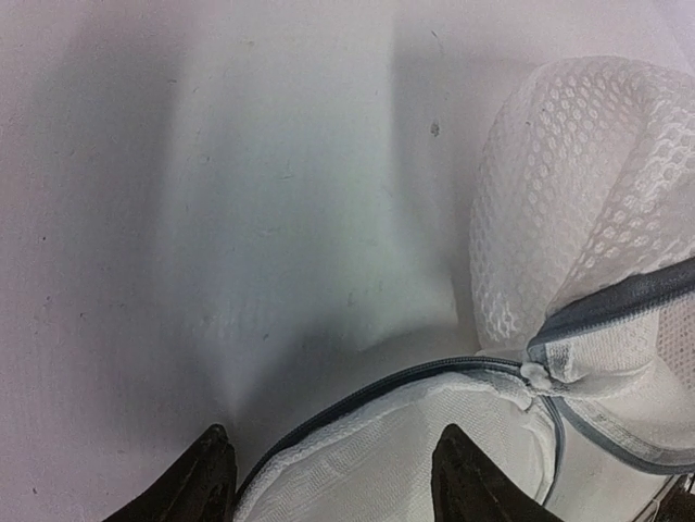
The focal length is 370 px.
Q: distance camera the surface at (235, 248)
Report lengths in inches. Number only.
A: 3.8
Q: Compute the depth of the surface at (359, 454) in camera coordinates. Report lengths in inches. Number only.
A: 4.0
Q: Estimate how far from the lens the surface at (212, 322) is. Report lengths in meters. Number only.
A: 0.095
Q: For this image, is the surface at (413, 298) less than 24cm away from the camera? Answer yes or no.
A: yes
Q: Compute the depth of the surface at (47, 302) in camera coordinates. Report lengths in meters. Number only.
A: 0.076
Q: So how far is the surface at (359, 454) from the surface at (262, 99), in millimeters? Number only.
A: 109
